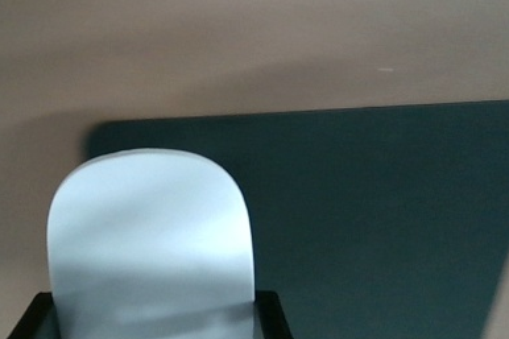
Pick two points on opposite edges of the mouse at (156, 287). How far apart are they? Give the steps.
Actual size ≈ 5.9 cm
Endpoints: (53, 296), (253, 279)
Size in the image = sqrt((253 - 53)^2 + (296 - 279)^2) = 201 px
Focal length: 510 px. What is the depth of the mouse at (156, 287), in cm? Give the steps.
Distance = focal length * actual size / size in the image = 510 * 5.9 / 201 = 15.0 cm
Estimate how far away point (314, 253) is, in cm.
23.8
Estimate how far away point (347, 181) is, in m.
0.224
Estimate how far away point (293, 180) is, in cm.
22.0
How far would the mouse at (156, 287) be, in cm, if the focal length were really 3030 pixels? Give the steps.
Distance = focal length * actual size / size in the image = 3030 * 5.9 / 201 = 88.9 cm
